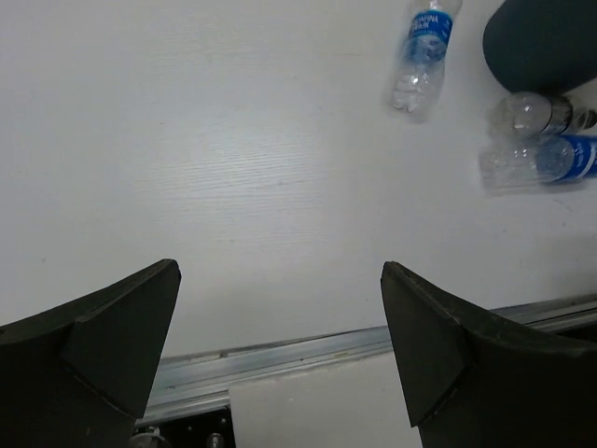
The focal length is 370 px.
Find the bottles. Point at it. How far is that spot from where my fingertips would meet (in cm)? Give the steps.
Where the fingertips would meet: at (278, 268), depth ≈ 14.9 cm
Bottles: at (422, 51), depth ≈ 49.8 cm
Forward = object depth - fingertip depth = 49.8 - 14.9 = 34.9 cm
Right of the fingertips ≈ 18.5 cm
Down from the fingertips ≈ -25.8 cm
Straight-line distance = sqrt(forward^2 + right^2 + down^2) = sqrt(34.9^2 + 18.5^2 + (-25.8)^2) = 47.2 cm
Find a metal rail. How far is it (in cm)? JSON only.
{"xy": [309, 350], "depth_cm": 46.8}
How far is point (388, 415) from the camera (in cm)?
46.7
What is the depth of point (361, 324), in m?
0.480
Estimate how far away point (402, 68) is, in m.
0.533
